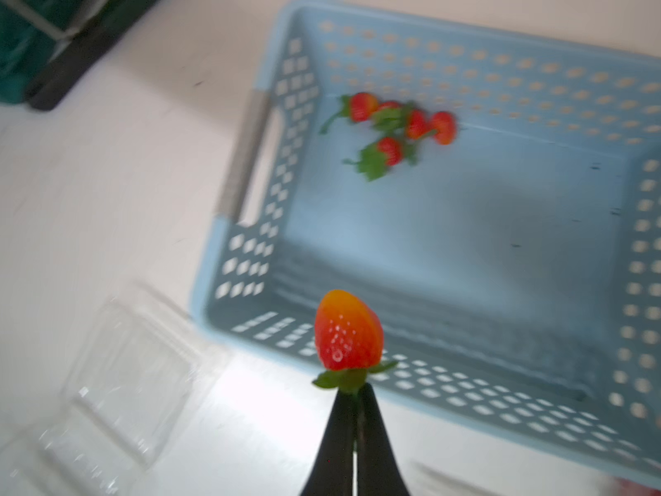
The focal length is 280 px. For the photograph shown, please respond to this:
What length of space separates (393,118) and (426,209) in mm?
81

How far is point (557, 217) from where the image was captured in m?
0.22

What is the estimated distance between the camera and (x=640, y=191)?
0.20m

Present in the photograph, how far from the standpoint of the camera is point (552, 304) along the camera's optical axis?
21.2 centimetres

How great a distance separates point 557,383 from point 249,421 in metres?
0.25

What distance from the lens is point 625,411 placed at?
6.96 inches

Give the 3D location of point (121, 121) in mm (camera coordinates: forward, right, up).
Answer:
(291, -210, 119)

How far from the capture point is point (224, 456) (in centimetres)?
23.7

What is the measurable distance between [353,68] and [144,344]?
0.28 metres

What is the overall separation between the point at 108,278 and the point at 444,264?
0.31m

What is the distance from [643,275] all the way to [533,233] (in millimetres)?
72

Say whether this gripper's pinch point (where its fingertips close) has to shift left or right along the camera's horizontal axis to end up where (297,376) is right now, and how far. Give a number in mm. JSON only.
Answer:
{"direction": "left", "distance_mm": 33}

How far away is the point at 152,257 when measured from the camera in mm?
268

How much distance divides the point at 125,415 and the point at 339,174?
272mm

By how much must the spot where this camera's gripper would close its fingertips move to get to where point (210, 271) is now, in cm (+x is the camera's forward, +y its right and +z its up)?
(8.0, -7.9, 3.7)

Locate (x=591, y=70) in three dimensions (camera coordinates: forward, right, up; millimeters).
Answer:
(167, 166, 105)

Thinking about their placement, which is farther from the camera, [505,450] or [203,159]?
[203,159]

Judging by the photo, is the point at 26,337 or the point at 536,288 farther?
the point at 26,337

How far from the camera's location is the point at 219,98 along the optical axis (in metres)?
0.28

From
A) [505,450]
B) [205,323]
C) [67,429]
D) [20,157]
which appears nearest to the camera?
[205,323]

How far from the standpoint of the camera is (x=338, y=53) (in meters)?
0.21

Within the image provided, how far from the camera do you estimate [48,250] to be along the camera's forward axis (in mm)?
283

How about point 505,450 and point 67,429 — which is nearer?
point 505,450

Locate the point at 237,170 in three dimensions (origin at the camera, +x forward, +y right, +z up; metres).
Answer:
(0.180, -0.059, 0.046)

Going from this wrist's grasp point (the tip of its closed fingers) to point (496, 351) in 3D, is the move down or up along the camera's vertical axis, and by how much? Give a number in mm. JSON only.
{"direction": "down", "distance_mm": 27}

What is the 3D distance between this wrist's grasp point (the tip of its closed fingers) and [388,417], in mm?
156

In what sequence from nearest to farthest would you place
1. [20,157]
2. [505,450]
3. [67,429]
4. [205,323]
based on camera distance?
[205,323] < [505,450] < [67,429] < [20,157]
